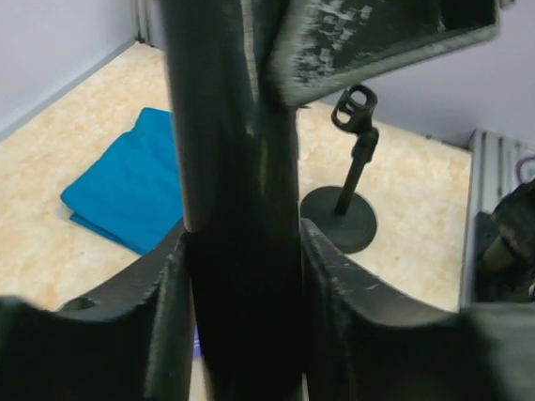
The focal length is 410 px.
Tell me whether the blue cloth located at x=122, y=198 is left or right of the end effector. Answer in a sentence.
To line up with the blue cloth located at x=122, y=198, the gripper must shift left.
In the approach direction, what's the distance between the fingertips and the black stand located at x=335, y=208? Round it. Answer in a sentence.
Moving straight along its axis, the tool tip reaches the level of the black stand located at x=335, y=208 after 10 in.
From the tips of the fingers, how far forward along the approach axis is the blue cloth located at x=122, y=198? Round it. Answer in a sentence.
Counting only the direction the gripper points, the blue cloth located at x=122, y=198 is ahead of the jaw tips by 10 in.
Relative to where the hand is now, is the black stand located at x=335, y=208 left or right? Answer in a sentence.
The lateral correction needed for the black stand located at x=335, y=208 is to the right.
